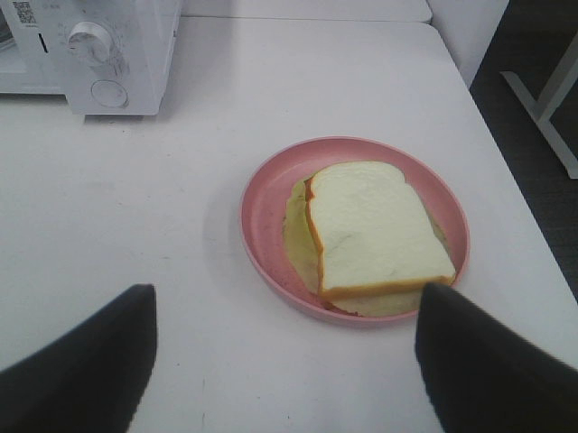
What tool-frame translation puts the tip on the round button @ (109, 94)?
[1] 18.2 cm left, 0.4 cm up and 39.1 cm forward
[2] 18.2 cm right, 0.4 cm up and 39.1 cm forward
1

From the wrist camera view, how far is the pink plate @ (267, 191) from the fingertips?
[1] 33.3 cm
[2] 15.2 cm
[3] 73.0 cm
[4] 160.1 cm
1

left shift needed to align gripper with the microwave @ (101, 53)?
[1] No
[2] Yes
2

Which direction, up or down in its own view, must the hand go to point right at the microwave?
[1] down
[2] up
2

